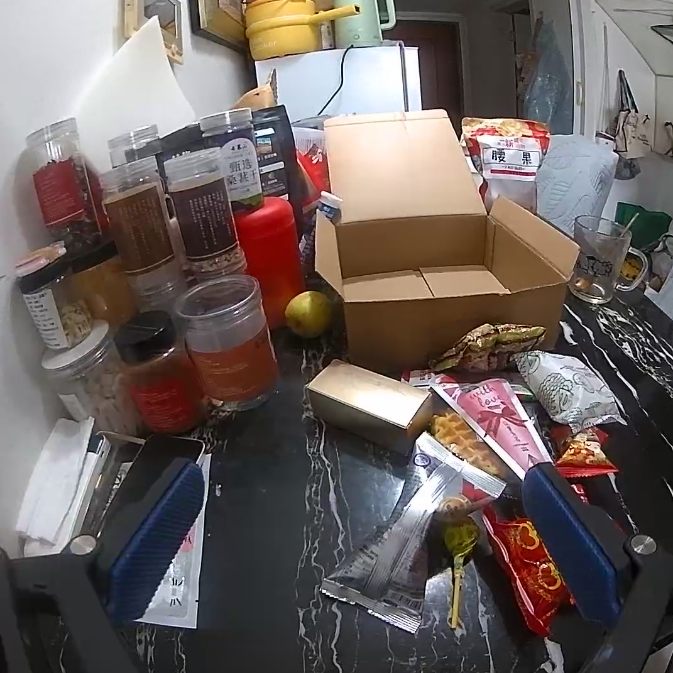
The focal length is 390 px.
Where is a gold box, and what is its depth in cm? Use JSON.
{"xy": [368, 406], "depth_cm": 30.9}
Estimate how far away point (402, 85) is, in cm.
100.4
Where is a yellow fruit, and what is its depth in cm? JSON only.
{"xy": [308, 313], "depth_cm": 43.1}
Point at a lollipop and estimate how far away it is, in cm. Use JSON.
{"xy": [459, 544], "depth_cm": 22.2}
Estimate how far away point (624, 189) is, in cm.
180.2
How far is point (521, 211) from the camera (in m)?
0.456
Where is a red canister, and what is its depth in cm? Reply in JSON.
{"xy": [271, 244], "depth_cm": 42.1}
